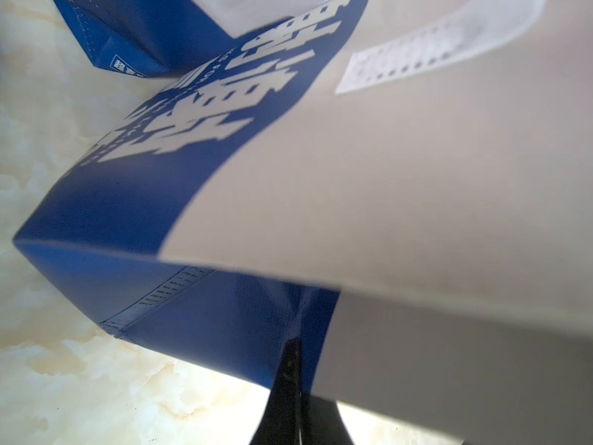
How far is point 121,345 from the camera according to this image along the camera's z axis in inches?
7.15

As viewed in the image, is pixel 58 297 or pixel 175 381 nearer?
pixel 58 297

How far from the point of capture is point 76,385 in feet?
0.538

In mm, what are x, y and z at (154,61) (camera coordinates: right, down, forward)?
(-127, -136, 219)

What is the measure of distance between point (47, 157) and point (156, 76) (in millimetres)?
111

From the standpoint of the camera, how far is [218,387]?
0.208m

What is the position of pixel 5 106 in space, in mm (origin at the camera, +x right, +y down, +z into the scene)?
(-215, -80, 181)

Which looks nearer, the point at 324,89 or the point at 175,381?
the point at 324,89

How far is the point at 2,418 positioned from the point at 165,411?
3.35 inches

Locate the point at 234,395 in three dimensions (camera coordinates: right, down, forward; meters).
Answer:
(-0.052, 0.135, 0.213)

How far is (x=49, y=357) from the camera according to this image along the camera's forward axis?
0.160 metres

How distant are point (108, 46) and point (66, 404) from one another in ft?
0.831

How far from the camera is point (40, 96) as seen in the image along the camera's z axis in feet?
0.638

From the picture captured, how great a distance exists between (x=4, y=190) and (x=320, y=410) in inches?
9.42

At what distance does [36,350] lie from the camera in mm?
158

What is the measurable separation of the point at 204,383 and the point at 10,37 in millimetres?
302

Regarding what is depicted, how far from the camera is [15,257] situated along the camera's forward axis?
6.45 inches

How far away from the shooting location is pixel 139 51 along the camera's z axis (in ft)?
0.692

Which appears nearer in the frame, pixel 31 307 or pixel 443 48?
pixel 443 48

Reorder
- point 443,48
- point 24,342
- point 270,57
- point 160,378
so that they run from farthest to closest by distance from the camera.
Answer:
point 160,378, point 24,342, point 270,57, point 443,48

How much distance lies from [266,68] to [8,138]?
21.0 centimetres

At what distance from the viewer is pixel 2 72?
0.608 ft

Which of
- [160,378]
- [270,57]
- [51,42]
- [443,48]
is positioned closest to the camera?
[443,48]
